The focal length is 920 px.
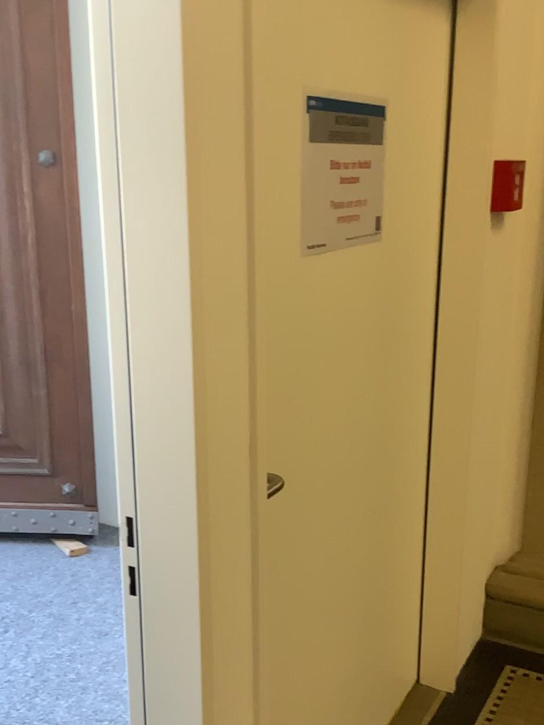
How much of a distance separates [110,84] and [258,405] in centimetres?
54

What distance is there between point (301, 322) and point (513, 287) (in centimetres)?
130

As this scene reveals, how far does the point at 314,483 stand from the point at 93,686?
125 centimetres

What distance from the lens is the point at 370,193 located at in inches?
79.5

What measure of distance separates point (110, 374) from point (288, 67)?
67 centimetres

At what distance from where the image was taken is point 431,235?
237 cm

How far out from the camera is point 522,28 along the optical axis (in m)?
2.58

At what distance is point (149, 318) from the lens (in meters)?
1.24

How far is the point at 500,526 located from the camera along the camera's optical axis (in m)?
3.08

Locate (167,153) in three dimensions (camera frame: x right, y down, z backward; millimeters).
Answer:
(-131, -261, -1173)

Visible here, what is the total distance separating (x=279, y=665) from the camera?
1.87 meters

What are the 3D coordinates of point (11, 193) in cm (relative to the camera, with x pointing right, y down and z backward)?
(-95, -62, -342)

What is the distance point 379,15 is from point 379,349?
731mm

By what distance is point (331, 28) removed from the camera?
5.85 feet

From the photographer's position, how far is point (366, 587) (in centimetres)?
231

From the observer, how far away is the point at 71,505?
3675mm

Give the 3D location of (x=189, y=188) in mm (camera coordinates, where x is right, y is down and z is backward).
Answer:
(-105, -219, -1177)
